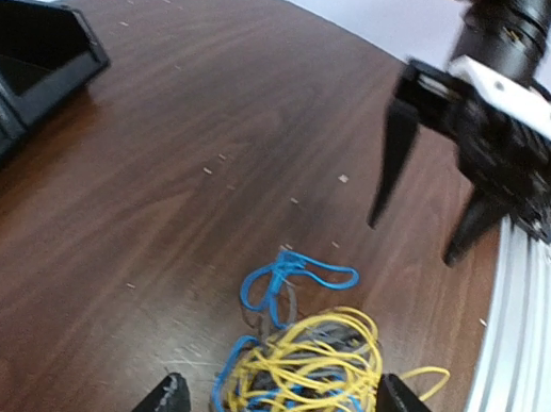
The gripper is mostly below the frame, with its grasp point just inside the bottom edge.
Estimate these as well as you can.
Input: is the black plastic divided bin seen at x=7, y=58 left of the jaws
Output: Yes
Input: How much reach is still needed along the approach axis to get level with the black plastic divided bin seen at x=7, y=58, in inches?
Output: Around 11.4 in forward.
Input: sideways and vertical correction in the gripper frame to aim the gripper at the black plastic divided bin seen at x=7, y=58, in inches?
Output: The gripper should go 12.5 in left and 4.6 in up.
